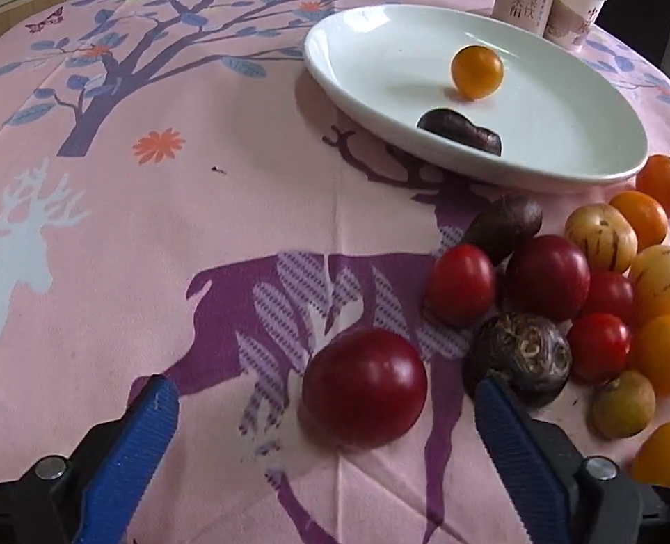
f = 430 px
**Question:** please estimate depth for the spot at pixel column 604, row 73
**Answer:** 0.372 meters

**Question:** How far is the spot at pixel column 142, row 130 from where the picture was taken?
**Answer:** 0.243 meters

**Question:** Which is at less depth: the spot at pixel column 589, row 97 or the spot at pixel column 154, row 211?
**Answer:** The spot at pixel column 154, row 211

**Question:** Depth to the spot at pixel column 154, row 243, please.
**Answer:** 0.190 meters

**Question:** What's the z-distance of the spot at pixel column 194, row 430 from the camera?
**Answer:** 0.141 meters

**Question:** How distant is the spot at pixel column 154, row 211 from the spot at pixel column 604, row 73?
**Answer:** 0.469 meters

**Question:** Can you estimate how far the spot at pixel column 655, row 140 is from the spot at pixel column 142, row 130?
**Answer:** 0.418 meters

